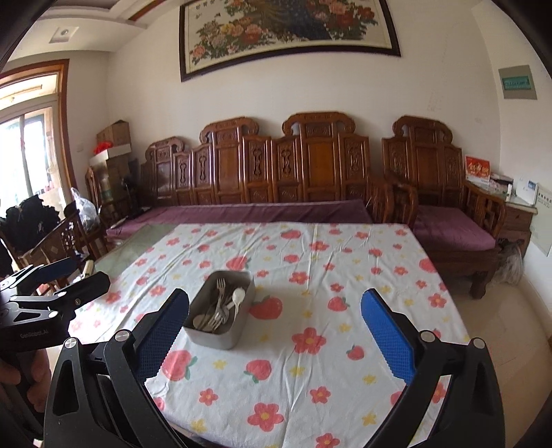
Operator: How far would I have to move to get from the grey metal tin near <220, 335> to the strawberry-print cloth near <310, 344> in a straight line, in cm?
Robot: Roughly 17.7 centimeters
Operator: Depth check: is the grey metal tin near <220, 335> in front of the spot at <156, 193> from the camera's point of view?
Robot: Yep
Operator: Okay, the strawberry-print cloth near <310, 344> versus the spot at <176, 115>: which one's closer to the camera?
Robot: The strawberry-print cloth near <310, 344>
Operator: In this picture, how far from the camera is the spot at <368, 134>, in cm?
Robot: Roughly 129.5 centimeters
Operator: Quick one: depth of the spot at <150, 324>, in cm?
Robot: Roughly 7.9 centimeters
Operator: Depth estimate for the spot at <213, 401>, please. Report lengths in cm.
Robot: Roughly 27.2 centimeters
